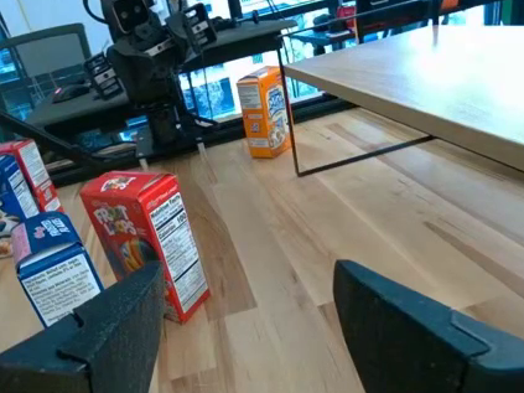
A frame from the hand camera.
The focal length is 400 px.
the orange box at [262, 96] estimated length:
12.8 centimeters
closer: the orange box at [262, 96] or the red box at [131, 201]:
the red box
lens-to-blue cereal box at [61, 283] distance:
23.7 centimeters
